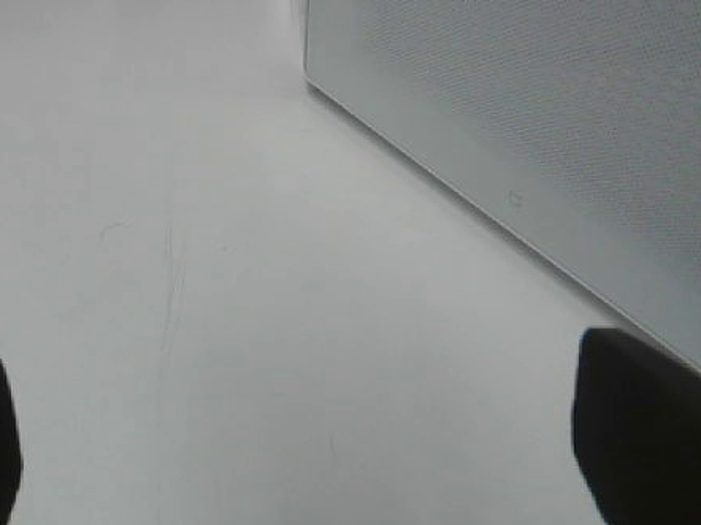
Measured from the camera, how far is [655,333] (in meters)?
0.423

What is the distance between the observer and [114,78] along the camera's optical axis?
0.534 metres

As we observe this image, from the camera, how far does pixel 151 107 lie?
519 millimetres

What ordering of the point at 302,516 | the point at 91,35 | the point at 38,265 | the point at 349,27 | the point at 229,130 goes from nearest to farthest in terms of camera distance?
the point at 302,516, the point at 38,265, the point at 349,27, the point at 229,130, the point at 91,35

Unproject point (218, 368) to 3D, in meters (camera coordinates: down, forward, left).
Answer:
(0.054, 0.400, 0.068)

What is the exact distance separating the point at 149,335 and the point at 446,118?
0.674 ft

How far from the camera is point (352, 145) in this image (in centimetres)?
50.8

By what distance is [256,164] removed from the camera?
1.613ft

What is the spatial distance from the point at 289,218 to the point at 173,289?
0.083 meters

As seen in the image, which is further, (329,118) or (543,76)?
(329,118)

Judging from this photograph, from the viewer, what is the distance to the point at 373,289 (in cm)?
43.7

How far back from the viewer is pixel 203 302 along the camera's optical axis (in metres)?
0.424

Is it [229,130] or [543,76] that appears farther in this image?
[229,130]

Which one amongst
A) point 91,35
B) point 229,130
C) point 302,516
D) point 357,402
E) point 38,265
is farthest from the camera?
point 91,35

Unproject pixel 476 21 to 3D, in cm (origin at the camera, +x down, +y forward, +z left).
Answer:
(-12.2, 39.4, -6.4)

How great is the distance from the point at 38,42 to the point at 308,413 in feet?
1.162

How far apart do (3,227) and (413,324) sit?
0.243 meters

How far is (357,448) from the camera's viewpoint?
38.0cm

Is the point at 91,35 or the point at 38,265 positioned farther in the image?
the point at 91,35

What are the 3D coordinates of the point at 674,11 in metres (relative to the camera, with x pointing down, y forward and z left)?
(-0.100, 0.316, -0.128)

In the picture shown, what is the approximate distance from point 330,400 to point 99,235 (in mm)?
168

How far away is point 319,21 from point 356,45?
3.3 centimetres

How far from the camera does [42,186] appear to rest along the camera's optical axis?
46.9cm
